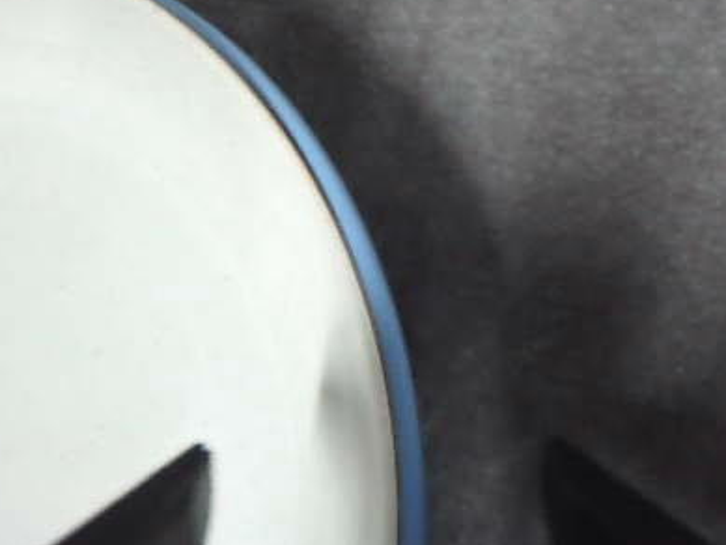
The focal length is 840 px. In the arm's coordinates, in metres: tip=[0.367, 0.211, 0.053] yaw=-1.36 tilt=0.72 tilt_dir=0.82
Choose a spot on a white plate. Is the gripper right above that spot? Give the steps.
White plate: at (40, 288)
Where the gripper would land: (379, 470)
Error right in the picture ≈ -0.080 m
Error up in the picture ≈ 0.033 m
Picture right, in the arm's axes = (cos(yaw), sin(yaw)) = (cos(-1.36), sin(-1.36)) = (0.209, -0.978)
Picture up, in the arm's axes = (-sin(yaw), cos(yaw)) = (0.978, 0.209)
Move = error right * picture right + error up * picture up = -0.080 * (0.209, -0.978) + 0.033 * (0.978, 0.209) = (0.016, 0.085) m
Target = tip + move = (0.367, 0.211) + (0.016, 0.085) = (0.383, 0.296) m
Distance to move = sqrt(0.016^2 + 0.085^2) = 0.086 m
Lined up (within 0.02 m)? 0.086 >= 0.02, so no
